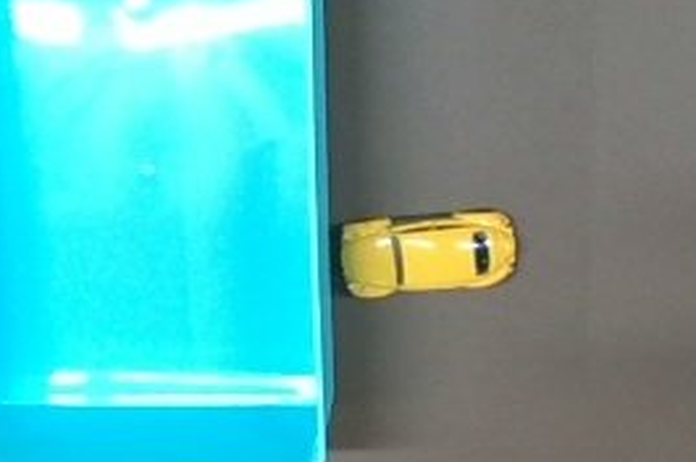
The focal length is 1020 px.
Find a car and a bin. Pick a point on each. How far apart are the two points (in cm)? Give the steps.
Car: at (432, 253), depth: about 60.6 cm
Bin: at (80, 211), depth: about 63.3 cm
Difference across the image: about 22.2 cm
Depth difference = 63.3 - 60.6 = 2.7 cm
Total distance = sqrt(difference across the image^2 + depth difference^2) = sqrt(22.2^2 + 2.7^2) = 22.4 cm
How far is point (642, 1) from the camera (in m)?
0.608
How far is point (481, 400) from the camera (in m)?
0.658
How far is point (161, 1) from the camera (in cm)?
60.8
